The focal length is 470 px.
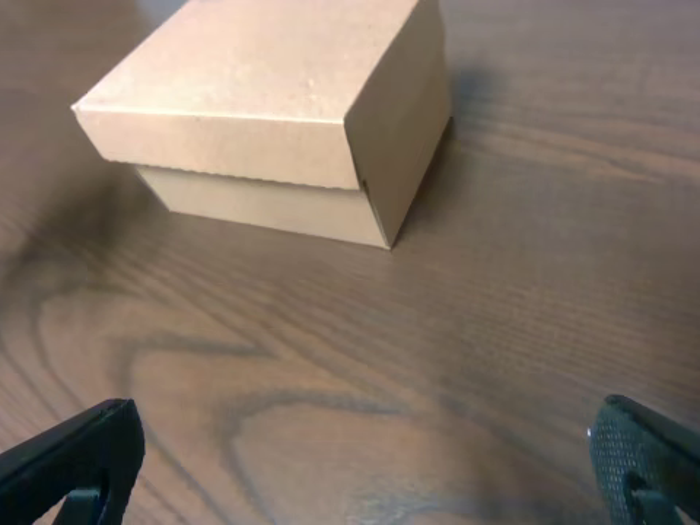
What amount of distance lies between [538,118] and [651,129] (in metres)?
0.069

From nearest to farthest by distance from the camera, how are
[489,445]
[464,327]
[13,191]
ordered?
1. [489,445]
2. [464,327]
3. [13,191]

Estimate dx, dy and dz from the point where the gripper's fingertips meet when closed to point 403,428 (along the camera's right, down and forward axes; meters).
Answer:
(0.023, 0.044, 0.128)

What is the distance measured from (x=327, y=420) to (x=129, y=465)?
151mm

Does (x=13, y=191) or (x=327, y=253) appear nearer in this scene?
(x=327, y=253)

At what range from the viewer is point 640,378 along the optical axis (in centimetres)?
20.5

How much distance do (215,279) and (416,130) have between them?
0.162 meters

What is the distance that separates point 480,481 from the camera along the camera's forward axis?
0.200 metres

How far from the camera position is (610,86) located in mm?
320

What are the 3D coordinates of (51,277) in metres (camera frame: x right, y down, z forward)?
(-0.230, 0.012, 0.369)

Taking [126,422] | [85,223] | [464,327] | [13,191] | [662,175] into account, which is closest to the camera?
[126,422]

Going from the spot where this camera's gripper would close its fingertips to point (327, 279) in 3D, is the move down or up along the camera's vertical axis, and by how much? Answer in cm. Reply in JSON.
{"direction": "up", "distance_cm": 2.4}

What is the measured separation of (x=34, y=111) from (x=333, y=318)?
0.519 metres

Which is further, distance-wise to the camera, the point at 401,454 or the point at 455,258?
the point at 455,258

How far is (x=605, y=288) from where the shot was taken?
0.235 m

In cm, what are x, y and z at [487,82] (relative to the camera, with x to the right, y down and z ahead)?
(10.7, -13.9, 36.1)

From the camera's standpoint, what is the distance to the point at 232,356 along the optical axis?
0.907 feet

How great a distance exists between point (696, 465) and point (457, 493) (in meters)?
0.153

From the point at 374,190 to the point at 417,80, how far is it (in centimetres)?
7.3

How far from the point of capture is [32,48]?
0.714m

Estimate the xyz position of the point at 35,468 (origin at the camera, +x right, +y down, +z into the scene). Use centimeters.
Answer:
(-4.5, 3.0, 6.9)

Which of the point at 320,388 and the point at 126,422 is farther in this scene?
the point at 320,388

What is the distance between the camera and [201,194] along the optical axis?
1.086 ft

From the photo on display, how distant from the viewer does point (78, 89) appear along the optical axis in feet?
1.878

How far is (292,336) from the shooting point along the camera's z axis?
273 mm

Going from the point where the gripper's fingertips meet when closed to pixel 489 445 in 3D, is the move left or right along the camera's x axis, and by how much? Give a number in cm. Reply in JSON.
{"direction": "right", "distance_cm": 5.9}

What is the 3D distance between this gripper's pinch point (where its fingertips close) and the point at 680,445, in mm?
54
